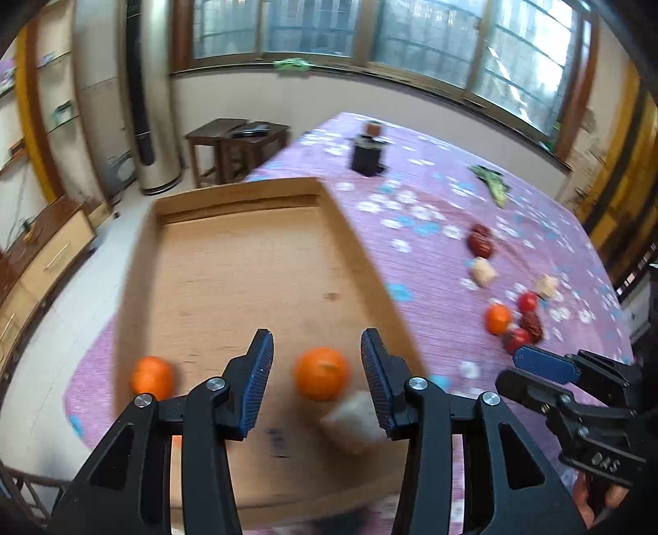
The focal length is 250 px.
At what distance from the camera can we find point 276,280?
0.743ft

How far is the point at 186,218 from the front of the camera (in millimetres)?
264

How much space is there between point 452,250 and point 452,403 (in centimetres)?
27.9

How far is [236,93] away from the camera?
4.191 feet

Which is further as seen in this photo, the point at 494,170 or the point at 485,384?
the point at 494,170

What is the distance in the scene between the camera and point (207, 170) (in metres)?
1.621

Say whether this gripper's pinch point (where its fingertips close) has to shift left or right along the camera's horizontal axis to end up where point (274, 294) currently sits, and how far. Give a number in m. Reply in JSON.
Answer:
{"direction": "left", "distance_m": 0.036}

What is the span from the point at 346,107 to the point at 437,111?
0.501 meters

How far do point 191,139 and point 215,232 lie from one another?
1352 mm

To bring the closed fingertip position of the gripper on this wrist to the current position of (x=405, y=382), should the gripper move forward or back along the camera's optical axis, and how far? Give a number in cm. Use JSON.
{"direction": "back", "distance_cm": 5.4}

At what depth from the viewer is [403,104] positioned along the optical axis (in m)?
1.073

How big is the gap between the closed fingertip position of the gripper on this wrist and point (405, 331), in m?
0.077

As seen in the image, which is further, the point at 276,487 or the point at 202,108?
the point at 202,108

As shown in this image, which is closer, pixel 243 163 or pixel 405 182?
pixel 405 182

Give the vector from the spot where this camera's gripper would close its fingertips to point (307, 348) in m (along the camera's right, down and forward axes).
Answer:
(-0.006, 0.025, 0.057)

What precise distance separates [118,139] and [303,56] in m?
1.464

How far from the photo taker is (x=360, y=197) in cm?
35.2

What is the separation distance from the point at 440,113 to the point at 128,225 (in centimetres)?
200.4

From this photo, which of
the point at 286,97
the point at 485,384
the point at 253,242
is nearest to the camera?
the point at 485,384

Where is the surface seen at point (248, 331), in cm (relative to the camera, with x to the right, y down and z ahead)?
(-5.4, 4.8, 19.0)

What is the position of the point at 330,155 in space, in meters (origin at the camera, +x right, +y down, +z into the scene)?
(0.026, -0.207, 0.428)

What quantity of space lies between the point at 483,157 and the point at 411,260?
4.247 ft

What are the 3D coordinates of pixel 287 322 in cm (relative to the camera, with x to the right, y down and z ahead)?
(-2.3, 4.2, 20.0)

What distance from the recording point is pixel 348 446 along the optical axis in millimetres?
125

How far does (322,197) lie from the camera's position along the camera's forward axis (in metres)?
0.295

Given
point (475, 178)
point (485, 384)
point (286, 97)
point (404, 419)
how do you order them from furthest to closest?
point (286, 97) > point (475, 178) > point (485, 384) > point (404, 419)

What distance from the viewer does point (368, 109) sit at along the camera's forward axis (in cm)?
115.8
